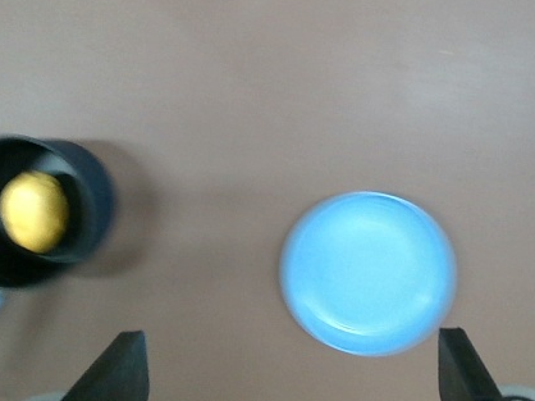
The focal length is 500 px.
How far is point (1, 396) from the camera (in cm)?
63.3
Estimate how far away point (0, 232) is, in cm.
60.7
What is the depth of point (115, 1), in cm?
60.2
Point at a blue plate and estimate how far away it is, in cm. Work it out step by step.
Position in the image: (369, 264)
Endpoints: (368, 192), (368, 355)
Apparent span = 355 − 192 = 163 px
True span ≈ 19.8 cm
Distance = focal length × true span / apparent span = 500 × 19.8 / 163 = 60.7 cm
